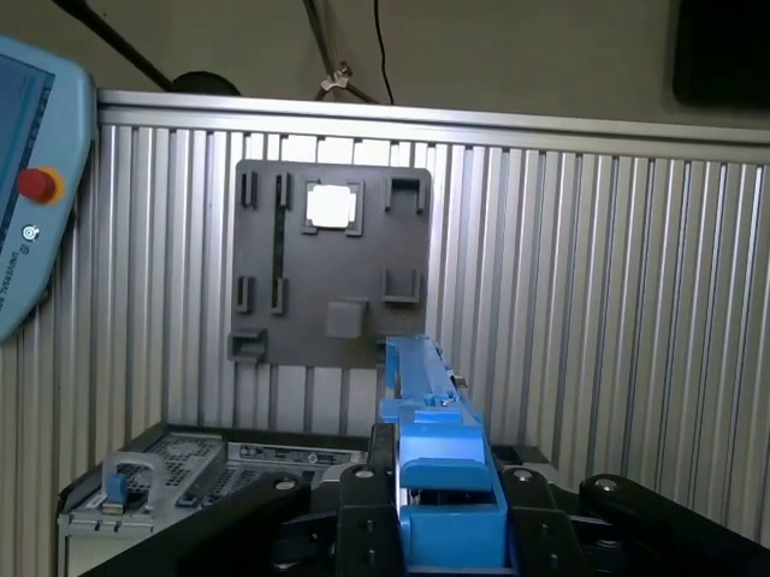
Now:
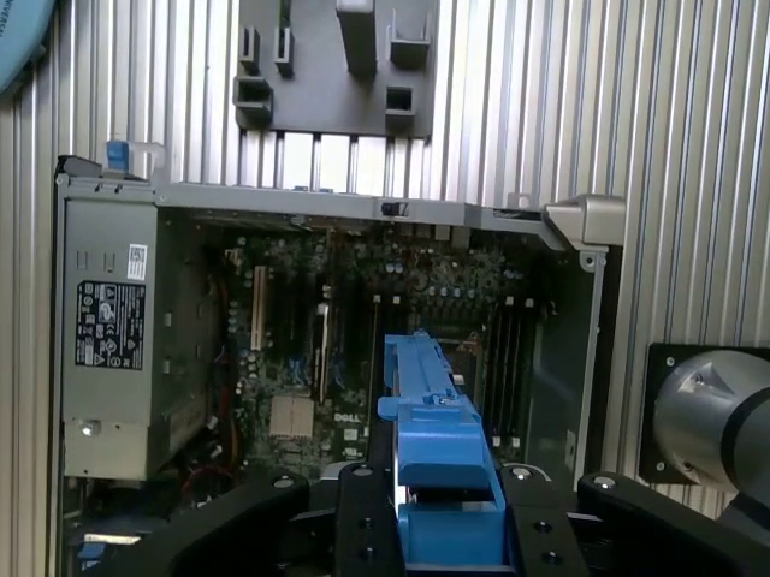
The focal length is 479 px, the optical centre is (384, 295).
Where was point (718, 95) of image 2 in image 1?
[701, 323]
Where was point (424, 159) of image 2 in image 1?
hidden
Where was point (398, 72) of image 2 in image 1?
[390, 311]
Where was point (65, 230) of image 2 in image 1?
[66, 558]
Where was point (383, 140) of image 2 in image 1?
[374, 372]
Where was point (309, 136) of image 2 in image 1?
[302, 368]
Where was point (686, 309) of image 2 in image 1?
hidden
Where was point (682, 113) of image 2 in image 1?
[666, 341]
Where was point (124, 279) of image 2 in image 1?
out of view
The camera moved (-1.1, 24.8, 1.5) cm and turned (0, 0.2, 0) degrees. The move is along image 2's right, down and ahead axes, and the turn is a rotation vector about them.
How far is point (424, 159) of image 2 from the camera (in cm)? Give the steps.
Same point in image 1: hidden, so can't triangulate
Estimated depth ≈ 50.7 cm
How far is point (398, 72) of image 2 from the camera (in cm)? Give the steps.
Same point in image 1: (390, 311)
Lens distortion: small
Without the rotation = (390, 311) rotated by (0, -0.2, 0) degrees = (388, 311)
Shift in y = 311 − 72 = 239 px
Pixels from centre = 311 − 295 = 16 px
Depth = (focal length × move down − pixels from centre × move ahead) / shift = (479 × 24.8 − 16 × 1.5) / 239 = (11879.2 − 24) / 239 = 11855.2 / 239 = 49.6 cm
